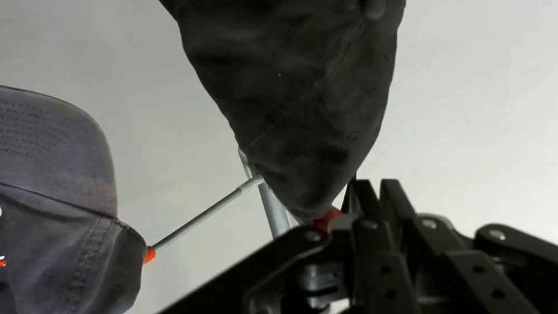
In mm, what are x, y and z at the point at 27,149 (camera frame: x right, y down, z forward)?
(-163, -4, 281)

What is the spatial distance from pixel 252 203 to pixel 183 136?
0.169 m

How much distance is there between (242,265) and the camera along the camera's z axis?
0.348ft

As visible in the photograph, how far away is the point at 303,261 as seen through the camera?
0.363 ft

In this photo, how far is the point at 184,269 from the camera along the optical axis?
785 mm

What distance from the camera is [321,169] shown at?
251 mm

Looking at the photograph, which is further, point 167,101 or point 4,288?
point 167,101

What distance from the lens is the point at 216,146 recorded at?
2.391ft

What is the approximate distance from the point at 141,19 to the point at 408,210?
0.691 metres

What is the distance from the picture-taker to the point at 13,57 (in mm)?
785

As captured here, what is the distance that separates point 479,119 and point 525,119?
0.067 meters

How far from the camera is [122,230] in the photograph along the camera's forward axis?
34.6 cm

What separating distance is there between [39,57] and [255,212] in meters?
0.475

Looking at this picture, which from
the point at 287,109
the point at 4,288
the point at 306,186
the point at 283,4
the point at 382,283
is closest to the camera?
the point at 382,283

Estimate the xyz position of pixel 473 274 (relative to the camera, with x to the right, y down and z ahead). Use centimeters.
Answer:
(4.5, 2.7, 9.2)

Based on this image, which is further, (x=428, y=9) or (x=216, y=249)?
(x=216, y=249)

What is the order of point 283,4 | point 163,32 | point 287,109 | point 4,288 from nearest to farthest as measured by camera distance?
point 283,4 < point 287,109 < point 4,288 < point 163,32

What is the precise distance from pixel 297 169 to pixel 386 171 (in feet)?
1.445

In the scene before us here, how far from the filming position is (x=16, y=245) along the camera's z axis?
0.975ft

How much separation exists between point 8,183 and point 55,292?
0.085 metres

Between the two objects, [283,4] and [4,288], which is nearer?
[283,4]

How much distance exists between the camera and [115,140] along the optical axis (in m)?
0.767

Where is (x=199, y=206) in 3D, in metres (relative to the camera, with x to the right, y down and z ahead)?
(-0.144, 0.090, 0.758)
